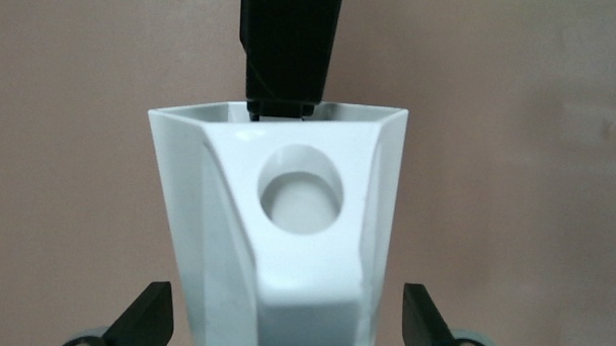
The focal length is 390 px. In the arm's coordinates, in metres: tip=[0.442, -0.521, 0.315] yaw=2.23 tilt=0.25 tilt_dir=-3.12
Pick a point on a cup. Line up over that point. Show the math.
Cup: at (289, 266)
Going straight down, the gripper lands at: (287, 307)
Offset right in the image ≈ -0.003 m
Offset up in the image ≈ 0.025 m
Image right, in the arm's axes = (cos(yaw), sin(yaw)) = (cos(2.23), sin(2.23)) = (-0.612, 0.790)
Image up, in the arm's axes = (-sin(yaw), cos(yaw)) = (-0.790, -0.612)
Move = offset right * image right + offset up * image up = -0.003 * (-0.612, 0.790) + 0.025 * (-0.790, -0.612) = (-0.018, -0.018) m
New position = tip + move = (0.442, -0.521) + (-0.018, -0.018) = (0.424, -0.539) m
Length of the move = sqrt((-0.018)^2 + (-0.018)^2) = 0.025 m
Lined up to begin with (within 0.02 m)? 0.025 >= 0.02, so no
